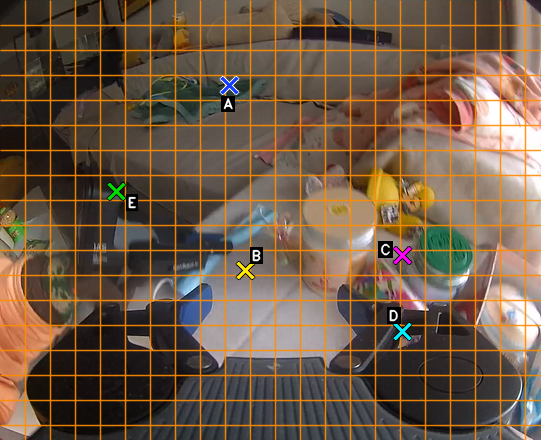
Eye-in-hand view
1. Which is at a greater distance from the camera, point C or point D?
point C
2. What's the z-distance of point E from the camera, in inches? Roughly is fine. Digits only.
7
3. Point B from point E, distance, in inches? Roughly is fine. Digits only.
7
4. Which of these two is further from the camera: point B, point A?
point A
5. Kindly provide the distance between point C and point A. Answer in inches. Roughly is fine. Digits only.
42
